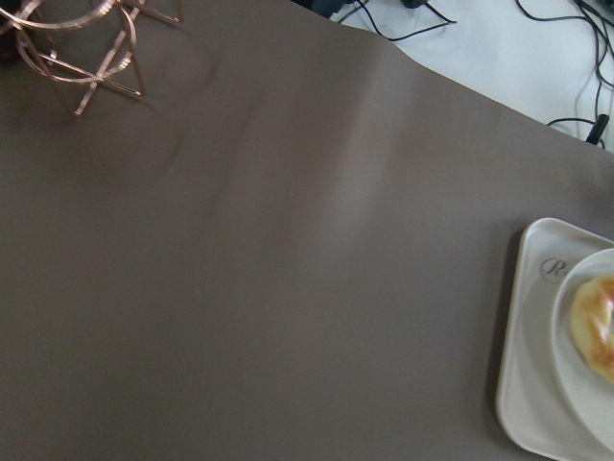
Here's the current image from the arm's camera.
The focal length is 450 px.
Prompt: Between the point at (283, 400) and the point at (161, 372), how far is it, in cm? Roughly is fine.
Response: 9

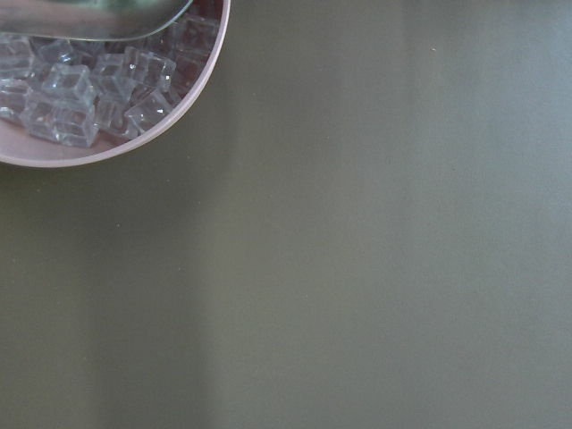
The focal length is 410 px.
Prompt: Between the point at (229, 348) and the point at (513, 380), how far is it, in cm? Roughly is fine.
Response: 24

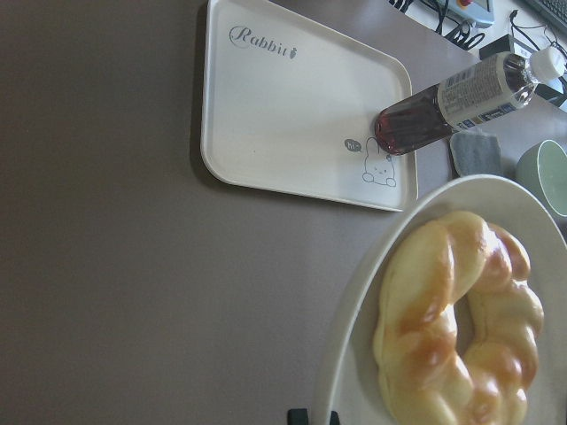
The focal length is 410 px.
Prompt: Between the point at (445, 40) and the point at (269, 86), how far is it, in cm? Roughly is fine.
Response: 38

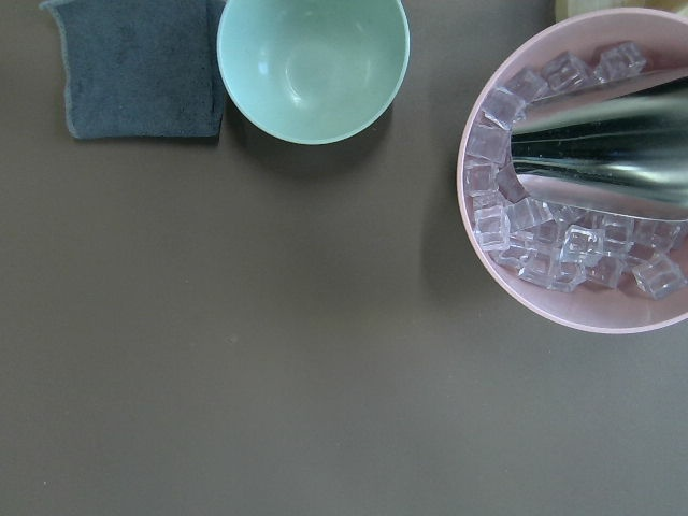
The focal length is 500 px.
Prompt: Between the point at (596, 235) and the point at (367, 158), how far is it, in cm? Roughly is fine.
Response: 18

